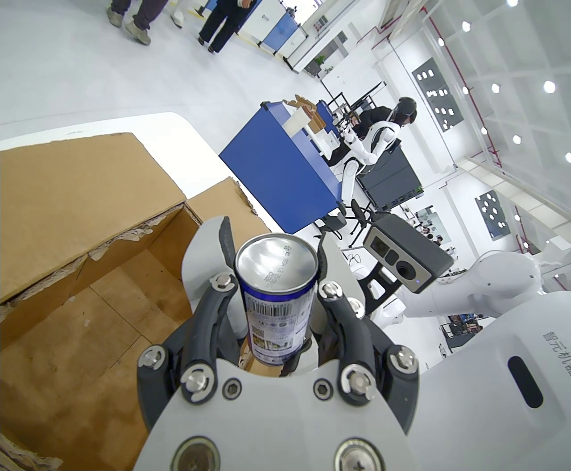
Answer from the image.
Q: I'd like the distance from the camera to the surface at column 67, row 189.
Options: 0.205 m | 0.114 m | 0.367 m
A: 0.205 m
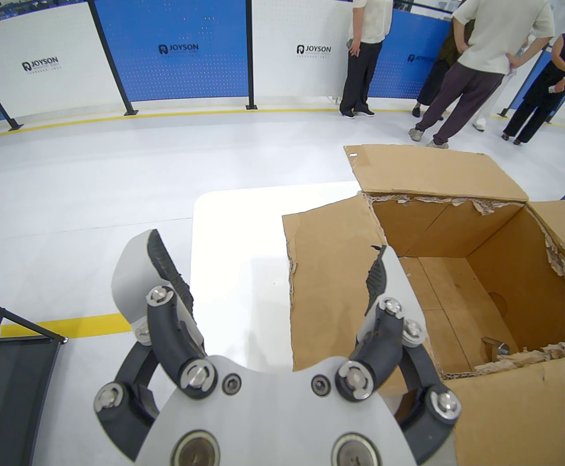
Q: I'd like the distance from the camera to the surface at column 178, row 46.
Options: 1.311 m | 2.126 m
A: 2.126 m
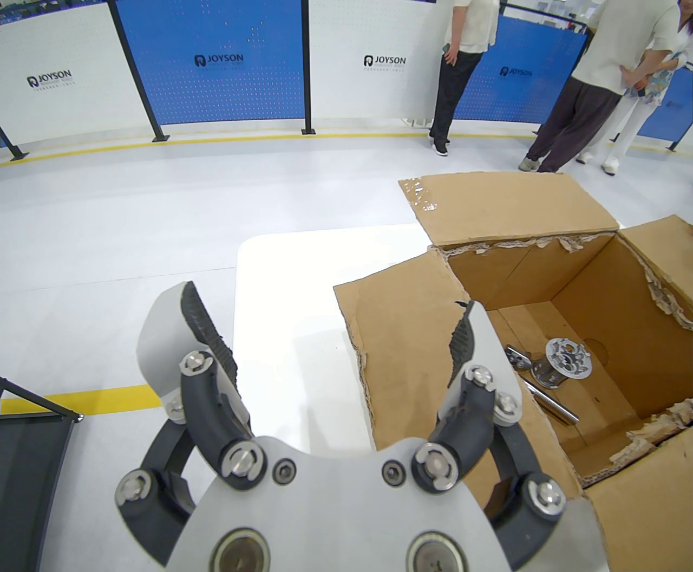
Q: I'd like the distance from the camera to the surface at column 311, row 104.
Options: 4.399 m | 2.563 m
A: 2.563 m
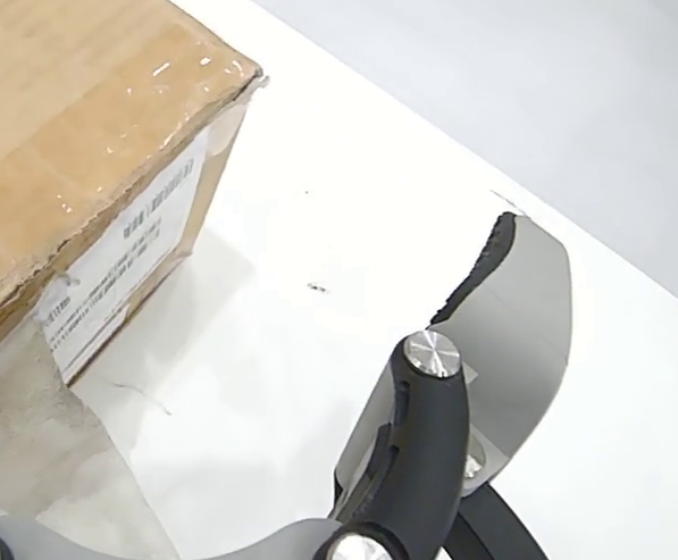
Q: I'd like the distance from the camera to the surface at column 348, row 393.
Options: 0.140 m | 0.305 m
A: 0.305 m
